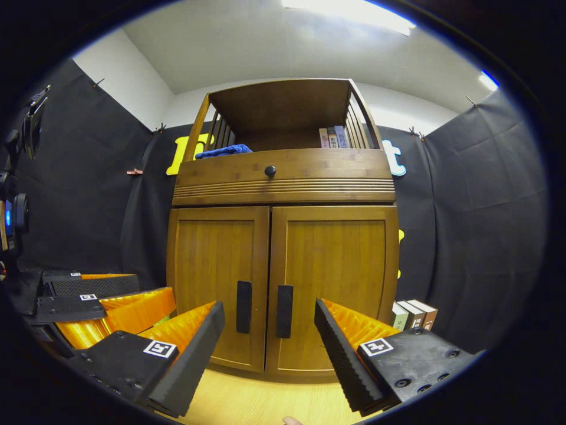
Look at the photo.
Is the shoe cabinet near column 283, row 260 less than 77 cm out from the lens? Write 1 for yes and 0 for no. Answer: 1
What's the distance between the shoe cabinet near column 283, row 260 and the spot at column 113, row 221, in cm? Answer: About 95.7 cm apart.
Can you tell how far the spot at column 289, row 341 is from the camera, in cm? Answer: Roughly 34.1 cm.
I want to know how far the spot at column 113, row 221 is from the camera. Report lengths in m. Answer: It's 0.704 m away.
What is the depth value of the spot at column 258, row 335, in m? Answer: I'd say 0.352 m.
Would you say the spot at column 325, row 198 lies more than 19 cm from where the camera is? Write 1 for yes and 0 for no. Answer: 1
